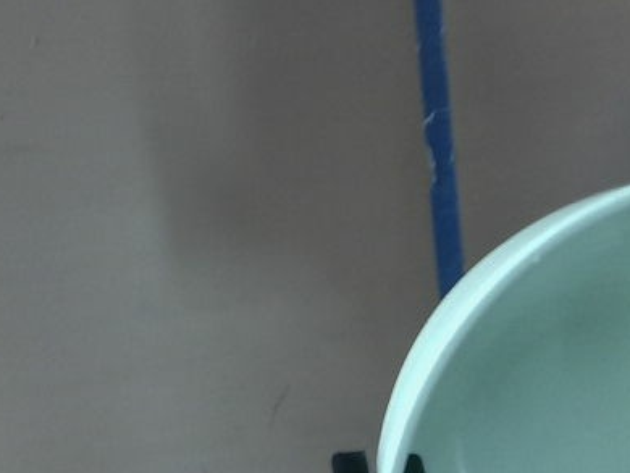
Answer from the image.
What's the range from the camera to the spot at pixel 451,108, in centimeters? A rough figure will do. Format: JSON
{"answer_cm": 27}
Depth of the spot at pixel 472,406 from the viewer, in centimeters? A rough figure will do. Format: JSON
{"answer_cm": 17}
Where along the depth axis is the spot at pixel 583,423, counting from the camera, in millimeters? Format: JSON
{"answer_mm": 177}
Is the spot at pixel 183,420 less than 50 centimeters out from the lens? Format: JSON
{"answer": true}
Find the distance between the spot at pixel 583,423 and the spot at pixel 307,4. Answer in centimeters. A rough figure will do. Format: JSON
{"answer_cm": 16}
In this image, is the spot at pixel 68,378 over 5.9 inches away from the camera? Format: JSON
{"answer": true}
